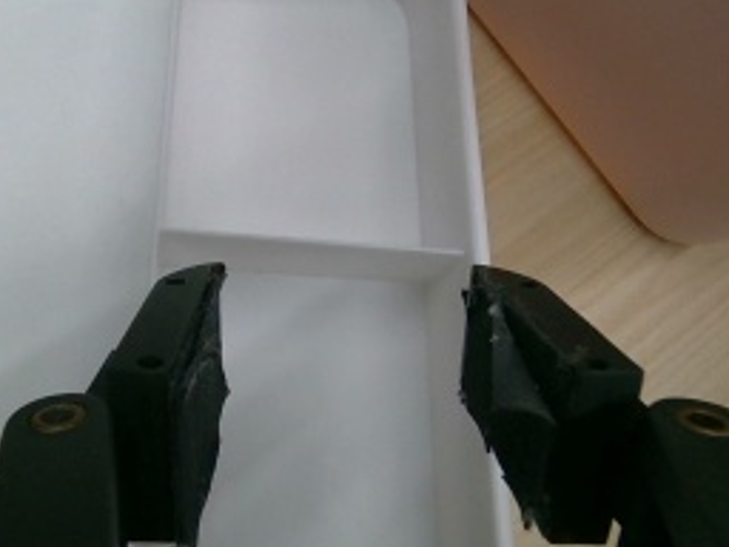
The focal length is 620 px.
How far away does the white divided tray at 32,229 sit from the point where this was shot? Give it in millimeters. 152mm
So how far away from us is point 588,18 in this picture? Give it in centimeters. 18.2cm
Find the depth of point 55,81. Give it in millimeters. 165mm
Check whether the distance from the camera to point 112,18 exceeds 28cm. nope
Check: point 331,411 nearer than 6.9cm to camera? nope
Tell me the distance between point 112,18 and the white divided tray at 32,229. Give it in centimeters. 6.9cm
